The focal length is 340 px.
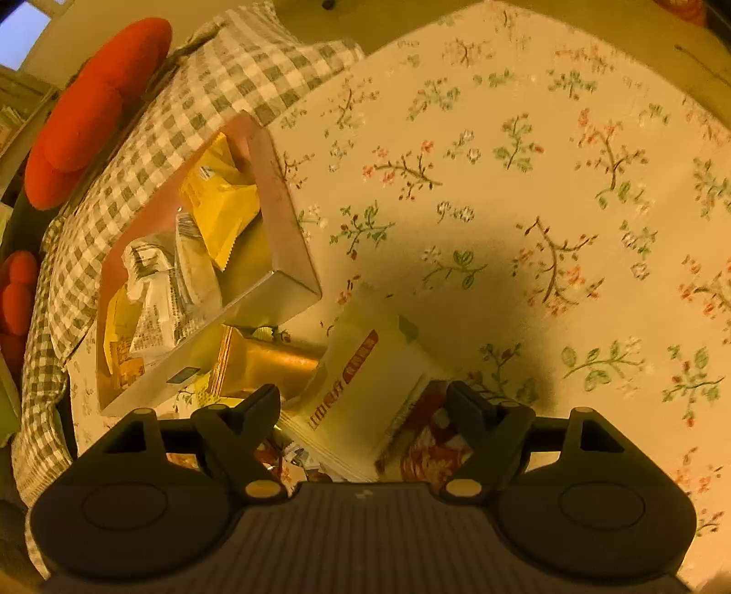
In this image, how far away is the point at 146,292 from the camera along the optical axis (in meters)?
0.225

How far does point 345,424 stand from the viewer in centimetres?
15.3

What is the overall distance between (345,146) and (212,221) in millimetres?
115

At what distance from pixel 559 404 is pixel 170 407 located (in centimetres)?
28.7

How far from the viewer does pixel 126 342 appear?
0.242m

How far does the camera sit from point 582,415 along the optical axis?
7.8 cm

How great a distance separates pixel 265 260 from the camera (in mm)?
239

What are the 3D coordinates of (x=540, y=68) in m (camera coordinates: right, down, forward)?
(0.140, -0.191, 0.188)

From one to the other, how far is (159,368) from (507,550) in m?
0.233

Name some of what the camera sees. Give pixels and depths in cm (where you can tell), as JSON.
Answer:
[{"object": "checked blanket", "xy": [206, 91], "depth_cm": 27.7}, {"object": "gold wrapper", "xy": [269, 360], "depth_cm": 17.6}, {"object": "flowered cloth", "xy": [548, 182], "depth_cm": 16.6}, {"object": "red packet", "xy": [433, 447]}, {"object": "red cushion", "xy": [91, 114]}, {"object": "box", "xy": [256, 310], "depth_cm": 19.1}]

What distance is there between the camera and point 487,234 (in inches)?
6.87

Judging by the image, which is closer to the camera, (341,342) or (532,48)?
(341,342)

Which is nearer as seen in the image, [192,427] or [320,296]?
[192,427]

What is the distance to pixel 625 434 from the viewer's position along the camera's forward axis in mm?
115

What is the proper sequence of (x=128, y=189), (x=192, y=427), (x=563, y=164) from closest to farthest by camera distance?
1. (x=192, y=427)
2. (x=563, y=164)
3. (x=128, y=189)

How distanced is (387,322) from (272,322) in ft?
0.266

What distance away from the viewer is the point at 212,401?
0.201 m

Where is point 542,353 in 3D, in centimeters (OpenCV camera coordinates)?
(8.6, 2.0, 14.5)
